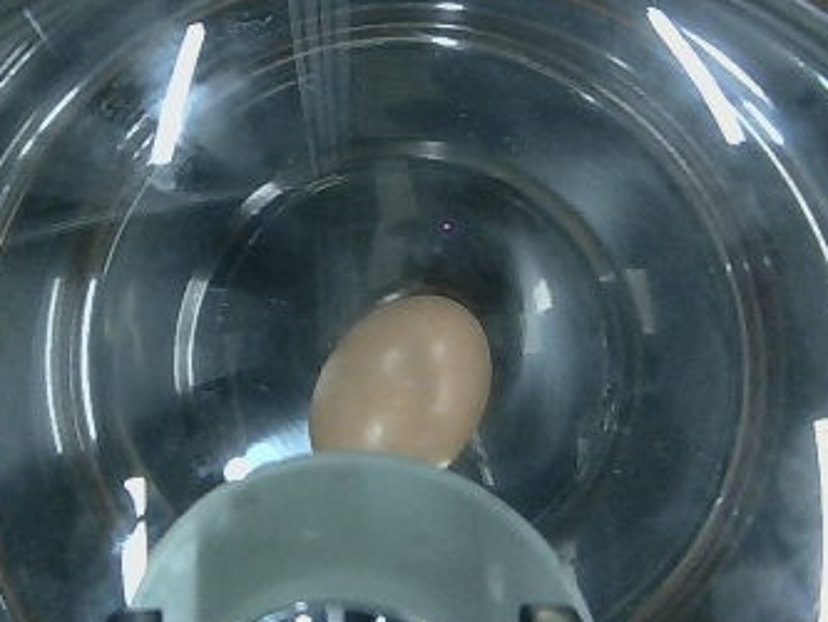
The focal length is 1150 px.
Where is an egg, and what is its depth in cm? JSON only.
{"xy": [406, 381], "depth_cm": 31.6}
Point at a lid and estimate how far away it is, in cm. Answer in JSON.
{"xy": [58, 292], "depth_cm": 29.3}
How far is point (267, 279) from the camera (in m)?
0.325
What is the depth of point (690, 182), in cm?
26.4
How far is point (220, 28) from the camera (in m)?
0.245
